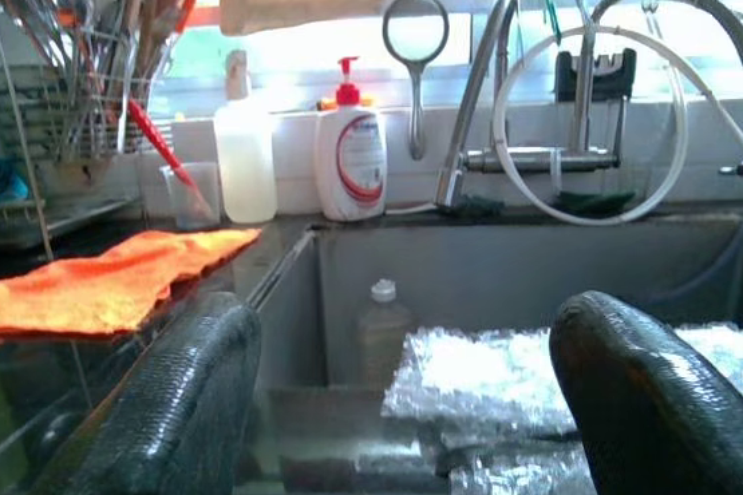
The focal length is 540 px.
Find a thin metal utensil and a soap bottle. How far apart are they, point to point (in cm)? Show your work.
Thin metal utensil: pixel (414, 18), depth ≈ 63.8 cm
Soap bottle: pixel (351, 137), depth ≈ 62.3 cm
Difference in the image plane ≈ 16.5 cm
Depth difference = 63.8 − 62.3 = 1.5 cm
Total distance = √(difference in the image plane² + depth difference²) = √(16.5² + 1.5²) = 16.6 cm
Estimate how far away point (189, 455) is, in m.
0.06
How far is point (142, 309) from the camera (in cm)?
38.0
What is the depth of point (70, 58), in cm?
52.2
